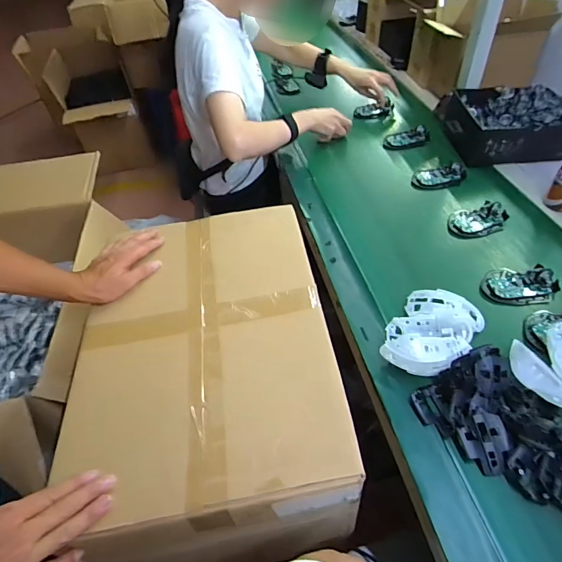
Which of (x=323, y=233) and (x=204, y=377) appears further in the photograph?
(x=323, y=233)

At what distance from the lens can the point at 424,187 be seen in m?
0.833

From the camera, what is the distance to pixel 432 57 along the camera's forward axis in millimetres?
1068

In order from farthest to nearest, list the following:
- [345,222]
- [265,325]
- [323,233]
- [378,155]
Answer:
[378,155], [345,222], [323,233], [265,325]

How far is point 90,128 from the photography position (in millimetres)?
2193

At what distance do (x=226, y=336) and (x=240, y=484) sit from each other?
19.7 cm

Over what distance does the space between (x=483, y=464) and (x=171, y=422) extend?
0.374m

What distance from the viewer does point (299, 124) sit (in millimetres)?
907

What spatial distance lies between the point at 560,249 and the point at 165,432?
2.355 ft

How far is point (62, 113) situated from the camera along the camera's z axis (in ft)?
6.718

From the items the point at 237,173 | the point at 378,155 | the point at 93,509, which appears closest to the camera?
the point at 93,509

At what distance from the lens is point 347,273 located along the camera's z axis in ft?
2.186

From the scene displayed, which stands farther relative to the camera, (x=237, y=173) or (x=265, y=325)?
(x=237, y=173)

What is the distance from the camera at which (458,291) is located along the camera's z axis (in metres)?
0.639

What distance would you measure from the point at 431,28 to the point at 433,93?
16.5 cm

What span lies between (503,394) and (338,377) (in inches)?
8.45

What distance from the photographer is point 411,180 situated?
854mm

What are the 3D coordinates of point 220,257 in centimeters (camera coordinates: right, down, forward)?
(-10.2, -4.0, 66.4)

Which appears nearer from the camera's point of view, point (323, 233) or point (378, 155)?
point (323, 233)

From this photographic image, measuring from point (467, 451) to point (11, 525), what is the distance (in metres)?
0.485

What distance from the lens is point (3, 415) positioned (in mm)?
598

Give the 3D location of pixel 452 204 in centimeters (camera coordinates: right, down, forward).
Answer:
(35.4, -15.7, 78.9)

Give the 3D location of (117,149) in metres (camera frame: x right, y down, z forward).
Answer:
(-0.956, -0.773, 2.318)
